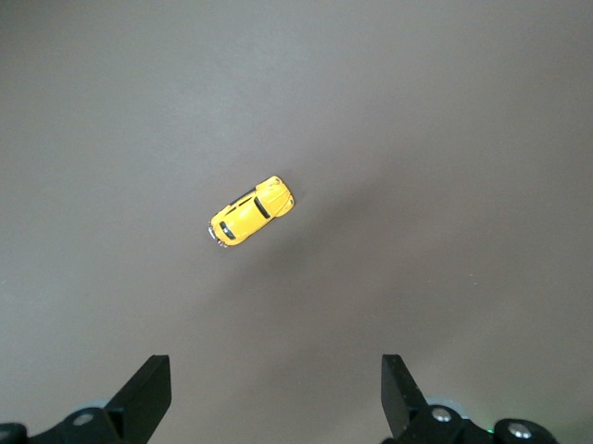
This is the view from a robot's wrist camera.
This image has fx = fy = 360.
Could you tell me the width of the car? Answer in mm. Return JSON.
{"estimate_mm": 44}

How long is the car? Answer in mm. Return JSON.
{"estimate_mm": 113}

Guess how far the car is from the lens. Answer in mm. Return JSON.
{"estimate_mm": 428}

